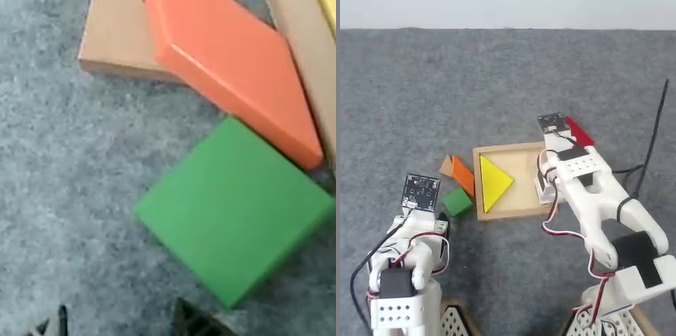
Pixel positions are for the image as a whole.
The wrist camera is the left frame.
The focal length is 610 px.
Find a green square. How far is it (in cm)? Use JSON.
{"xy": [237, 210], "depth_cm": 13.5}
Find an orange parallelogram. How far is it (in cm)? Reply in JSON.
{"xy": [224, 50], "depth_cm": 14.6}
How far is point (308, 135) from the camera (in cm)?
14.1
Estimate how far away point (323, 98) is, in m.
0.14
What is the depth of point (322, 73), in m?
0.14
